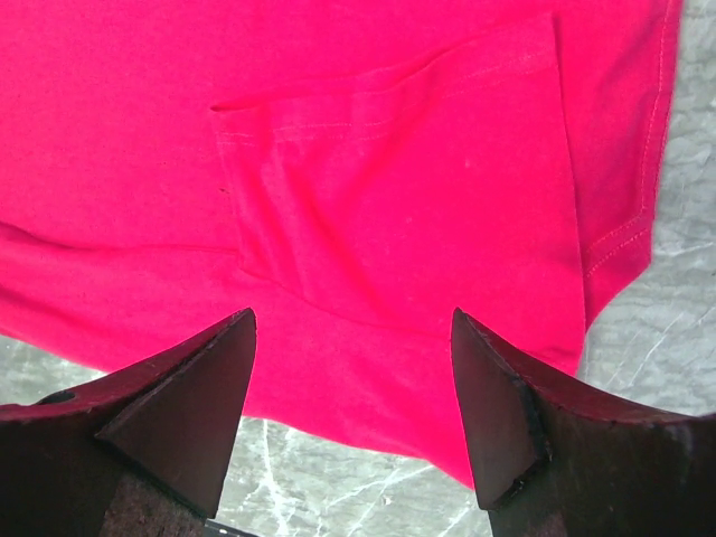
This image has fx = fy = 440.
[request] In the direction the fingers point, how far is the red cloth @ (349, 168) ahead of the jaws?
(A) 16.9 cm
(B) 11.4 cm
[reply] B
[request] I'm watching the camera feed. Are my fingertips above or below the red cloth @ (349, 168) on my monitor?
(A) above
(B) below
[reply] B
